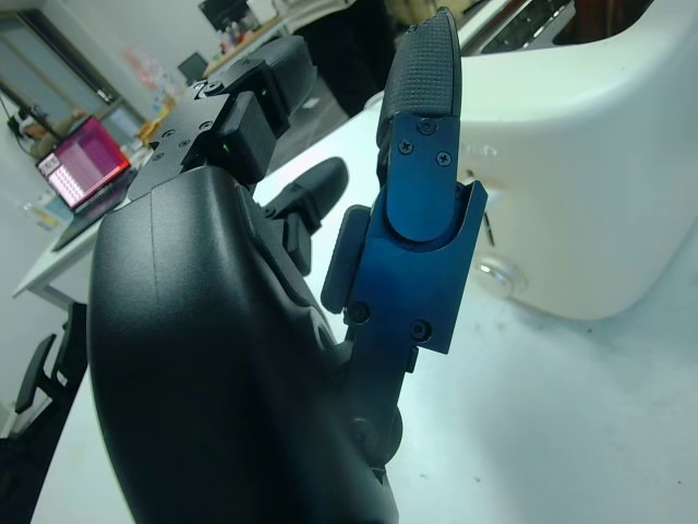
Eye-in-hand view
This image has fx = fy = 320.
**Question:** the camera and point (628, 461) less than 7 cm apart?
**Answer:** no

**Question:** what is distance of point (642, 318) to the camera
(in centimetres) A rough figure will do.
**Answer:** 15 cm

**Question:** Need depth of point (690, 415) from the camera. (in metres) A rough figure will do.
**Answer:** 0.12 m

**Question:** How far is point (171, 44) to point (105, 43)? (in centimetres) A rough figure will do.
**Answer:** 45 cm

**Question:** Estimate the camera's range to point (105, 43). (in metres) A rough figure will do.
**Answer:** 2.01 m

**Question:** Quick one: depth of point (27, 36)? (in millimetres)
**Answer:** 1793 mm

